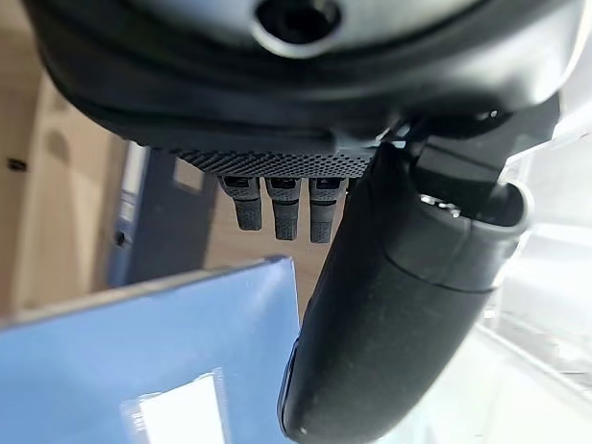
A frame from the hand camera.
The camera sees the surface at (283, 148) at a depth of 6.2 cm.
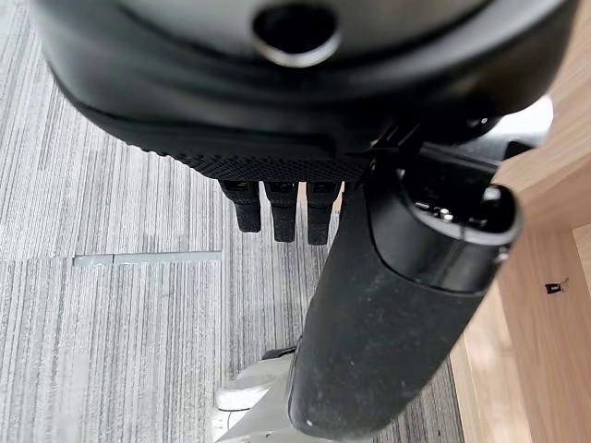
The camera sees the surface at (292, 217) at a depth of 16.3 cm.
